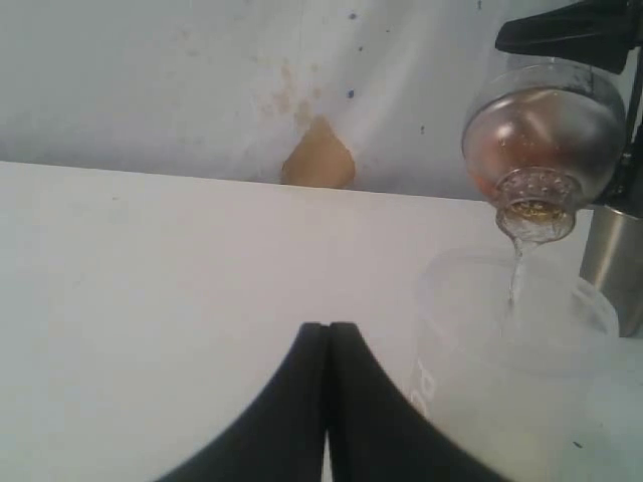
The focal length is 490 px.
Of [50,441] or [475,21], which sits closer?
[50,441]

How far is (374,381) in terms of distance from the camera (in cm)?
8.8

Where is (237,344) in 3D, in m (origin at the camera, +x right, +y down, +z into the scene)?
(-0.068, 0.105, 0.413)

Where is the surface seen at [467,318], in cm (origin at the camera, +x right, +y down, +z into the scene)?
(9.9, 6.7, 33.3)

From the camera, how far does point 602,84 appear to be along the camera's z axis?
0.247 metres

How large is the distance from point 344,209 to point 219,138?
0.754 feet

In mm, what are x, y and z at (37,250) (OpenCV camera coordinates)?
(-288, 32, 511)

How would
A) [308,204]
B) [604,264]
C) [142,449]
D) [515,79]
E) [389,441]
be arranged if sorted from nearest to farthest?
[389,441] → [515,79] → [142,449] → [604,264] → [308,204]

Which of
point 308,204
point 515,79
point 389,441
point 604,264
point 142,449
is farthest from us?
point 308,204

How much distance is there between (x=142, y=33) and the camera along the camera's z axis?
2.226 ft

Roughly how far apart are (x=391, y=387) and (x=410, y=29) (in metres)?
0.690

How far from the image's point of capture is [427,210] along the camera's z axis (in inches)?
27.19

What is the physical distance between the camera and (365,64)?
0.717 m

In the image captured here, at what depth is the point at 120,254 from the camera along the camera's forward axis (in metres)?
0.518

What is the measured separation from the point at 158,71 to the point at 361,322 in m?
0.476

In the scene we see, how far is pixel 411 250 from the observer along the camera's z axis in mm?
585

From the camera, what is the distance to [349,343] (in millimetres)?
103

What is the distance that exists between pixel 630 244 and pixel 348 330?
0.391 m

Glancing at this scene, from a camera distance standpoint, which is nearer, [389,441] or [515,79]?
[389,441]

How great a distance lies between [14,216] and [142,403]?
0.337m

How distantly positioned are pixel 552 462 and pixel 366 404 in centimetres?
28.6

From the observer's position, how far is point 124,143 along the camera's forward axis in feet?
2.459

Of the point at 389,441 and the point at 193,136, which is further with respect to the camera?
the point at 193,136
